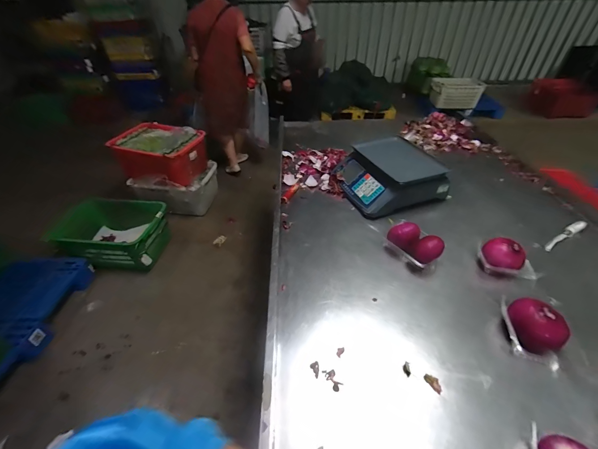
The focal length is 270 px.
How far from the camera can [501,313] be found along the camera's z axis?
27.71 inches

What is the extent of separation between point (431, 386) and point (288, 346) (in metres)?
0.31

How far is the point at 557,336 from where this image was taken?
1.918ft

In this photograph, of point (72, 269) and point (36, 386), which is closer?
point (36, 386)

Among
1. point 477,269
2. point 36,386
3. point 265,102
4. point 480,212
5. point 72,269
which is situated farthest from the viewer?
point 265,102

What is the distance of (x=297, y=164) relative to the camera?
51.11 inches

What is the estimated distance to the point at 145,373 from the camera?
1.39 meters

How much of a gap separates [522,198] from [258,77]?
2.29m

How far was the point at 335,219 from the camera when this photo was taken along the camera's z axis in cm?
99.3

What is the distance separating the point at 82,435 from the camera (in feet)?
0.69

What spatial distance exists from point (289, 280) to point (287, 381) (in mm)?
259

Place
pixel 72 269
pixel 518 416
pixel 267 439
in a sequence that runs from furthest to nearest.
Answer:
pixel 72 269
pixel 518 416
pixel 267 439

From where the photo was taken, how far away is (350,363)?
1.983ft

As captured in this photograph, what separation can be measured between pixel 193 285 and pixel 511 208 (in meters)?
1.68

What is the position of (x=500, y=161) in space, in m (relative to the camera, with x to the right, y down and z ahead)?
(0.960, -0.299, 1.308)

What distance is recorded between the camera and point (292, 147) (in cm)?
151.4

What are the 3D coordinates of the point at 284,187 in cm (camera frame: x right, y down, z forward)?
(-6.1, -15.6, 114.8)

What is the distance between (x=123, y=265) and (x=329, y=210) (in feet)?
4.80

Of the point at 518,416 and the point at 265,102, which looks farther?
the point at 265,102

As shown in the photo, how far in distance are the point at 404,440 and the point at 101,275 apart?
1.89 meters

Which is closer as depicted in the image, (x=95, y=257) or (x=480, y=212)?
(x=480, y=212)

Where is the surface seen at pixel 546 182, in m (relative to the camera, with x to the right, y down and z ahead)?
(1.043, -0.178, 1.159)

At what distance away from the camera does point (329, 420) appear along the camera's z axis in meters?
0.53
